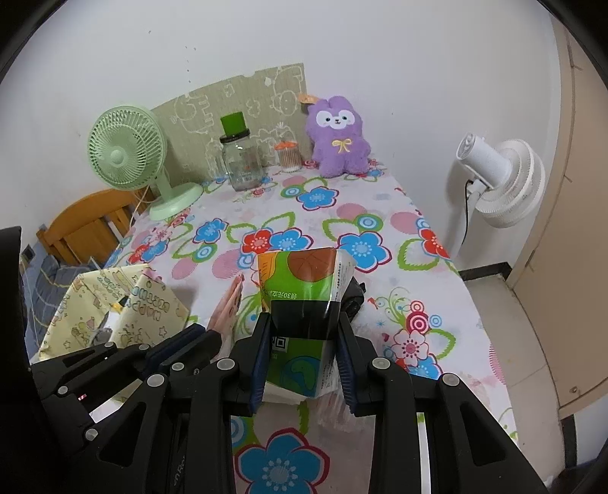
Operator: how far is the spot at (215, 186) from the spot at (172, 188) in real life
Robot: 154 mm
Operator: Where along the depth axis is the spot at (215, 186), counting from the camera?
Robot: 589 mm
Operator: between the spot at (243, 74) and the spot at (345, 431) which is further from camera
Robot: The spot at (243, 74)
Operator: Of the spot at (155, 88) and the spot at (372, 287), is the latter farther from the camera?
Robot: Nope
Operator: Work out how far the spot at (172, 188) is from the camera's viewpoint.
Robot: 605 mm
